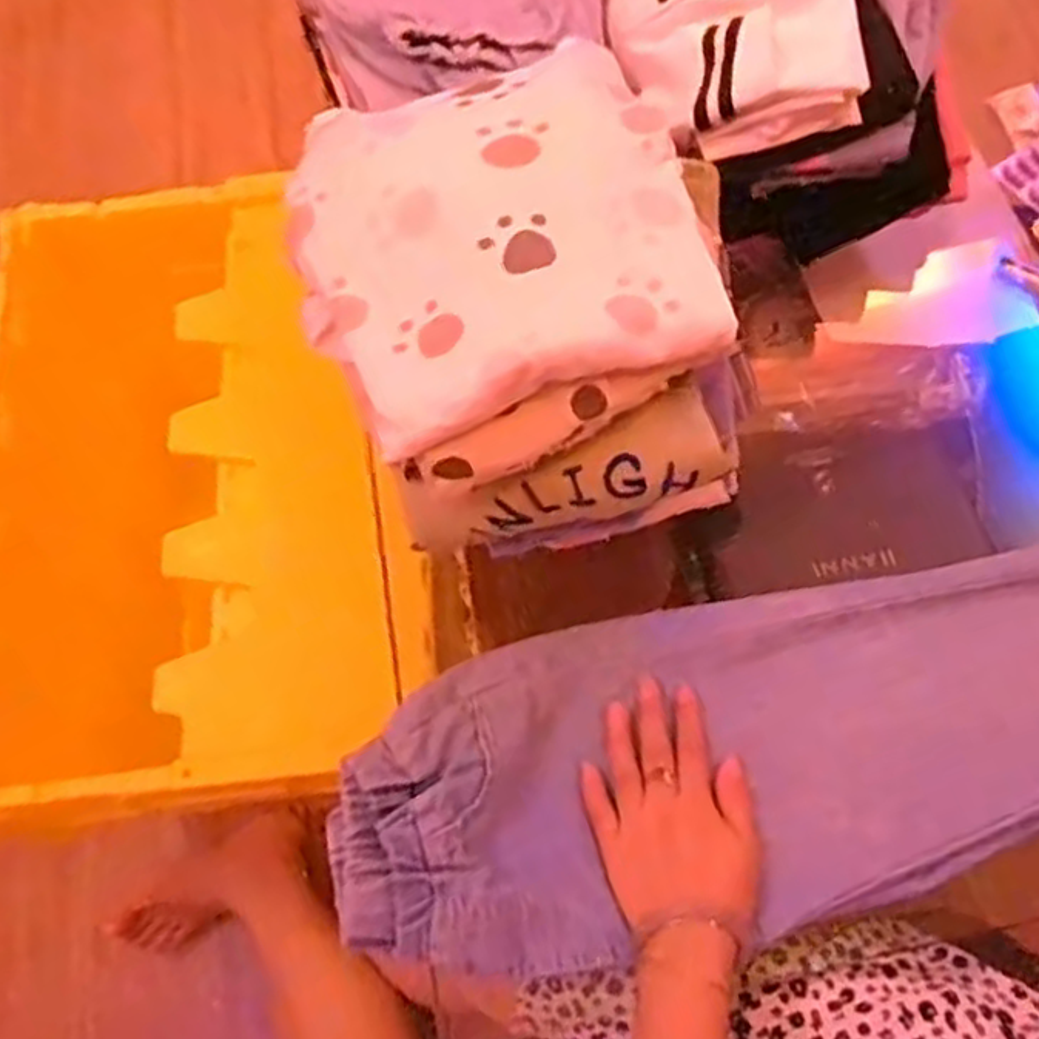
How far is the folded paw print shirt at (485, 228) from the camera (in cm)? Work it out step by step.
Edge pixels: (301, 313), (684, 178)
Physical size ≈ 19.1 cm
Size in the image = √((684 - 301)² + (313 - 178)²) = 406 px
Focal length ≈ 960 px
Distance from the camera = focal length × physical size / size in the image = 960 × 19.1 / 406 = 45.2 cm
